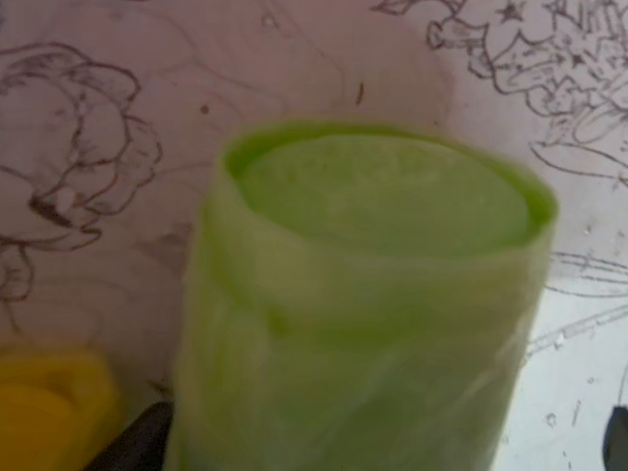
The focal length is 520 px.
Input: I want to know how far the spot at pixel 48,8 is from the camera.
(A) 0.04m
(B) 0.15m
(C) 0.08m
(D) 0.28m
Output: C
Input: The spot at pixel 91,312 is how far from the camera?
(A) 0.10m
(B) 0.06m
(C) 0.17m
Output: A
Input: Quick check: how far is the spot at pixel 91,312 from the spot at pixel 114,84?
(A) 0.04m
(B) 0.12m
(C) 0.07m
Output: A
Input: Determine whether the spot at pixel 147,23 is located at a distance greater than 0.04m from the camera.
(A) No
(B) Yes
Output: B
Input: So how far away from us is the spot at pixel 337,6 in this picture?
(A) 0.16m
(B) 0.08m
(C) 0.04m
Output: B
